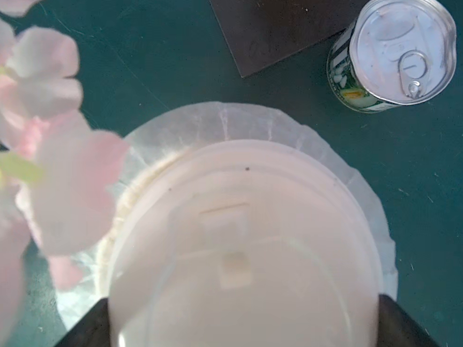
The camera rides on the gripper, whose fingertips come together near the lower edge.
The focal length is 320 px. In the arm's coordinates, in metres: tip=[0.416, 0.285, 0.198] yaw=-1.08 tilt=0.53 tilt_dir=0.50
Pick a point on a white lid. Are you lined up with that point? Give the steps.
White lid: pixel (246, 279)
Where the gripper would land: (236, 327)
Offset right in the image ≈ 0.003 m
Offset up in the image ≈ 0.016 m
Image right, in the arm's axes = (cos(yaw), sin(yaw)) = (cos(-1.08), sin(-1.08)) = (0.471, -0.882)
Image up, in the arm's axes = (-sin(yaw), cos(yaw)) = (0.882, 0.471)
Move = offset right · image right + offset up · image up = 0.003 · (0.471, -0.882) + 0.016 · (0.882, 0.471) = (0.016, 0.005) m
Goal = tip + move = (0.416, 0.285) + (0.016, 0.005) = (0.432, 0.290) m
Length of the move = √(0.016² + 0.005²) = 0.017 m
Lined up (within 0.02 m)? 0.017 < 0.02, so yes
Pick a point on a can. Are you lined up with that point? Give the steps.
Can: pixel (390, 60)
Where the gripper would land: (236, 327)
Offset right in the image ≈ 0.108 m
Offset up in the image ≈ 0.117 m
Image right, in the arm's axes = (cos(yaw), sin(yaw)) = (cos(-1.08), sin(-1.08)) = (0.471, -0.882)
Image up, in the arm's axes = (-sin(yaw), cos(yaw)) = (0.882, 0.471)
Move = offset right · image right + offset up · image up = 0.108 · (0.471, -0.882) + 0.117 · (0.882, 0.471) = (0.154, -0.040) m
Goal = tip + move = (0.416, 0.285) + (0.154, -0.040) = (0.570, 0.245) m
Length of the move = √(0.154² + (-0.040)²) = 0.159 m
Lined up (within 0.02 m)? 0.159 ≥ 0.02, so no
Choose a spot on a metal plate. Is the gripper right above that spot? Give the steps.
Metal plate: pixel (269, 25)
Where the gripper would land: (236, 327)
Offset right in the image ≈ 0.027 m
Offset up in the image ≈ 0.166 m
Image right, in the arm's axes = (cos(yaw), sin(yaw)) = (cos(-1.08), sin(-1.08)) = (0.471, -0.882)
Image up, in the arm's axes = (-sin(yaw), cos(yaw)) = (0.882, 0.471)
Move = offset right · image right + offset up · image up = 0.027 · (0.471, -0.882) + 0.166 · (0.882, 0.471) = (0.159, 0.054) m
Goal = tip + move = (0.416, 0.285) + (0.159, 0.054) = (0.575, 0.339) m
Length of the move = √(0.159² + 0.054²) = 0.168 m
Lined up (within 0.02 m)? 0.168 ≥ 0.02, so no
